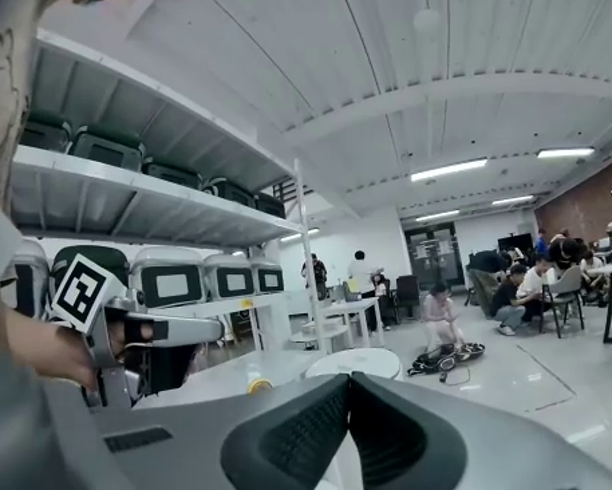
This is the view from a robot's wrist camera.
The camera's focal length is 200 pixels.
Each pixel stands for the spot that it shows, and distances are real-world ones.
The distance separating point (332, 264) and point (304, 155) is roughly 2.88 m.
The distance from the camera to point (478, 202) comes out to 3.73 m.
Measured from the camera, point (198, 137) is 1.01 m away.
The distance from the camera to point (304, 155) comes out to 2.91 m.
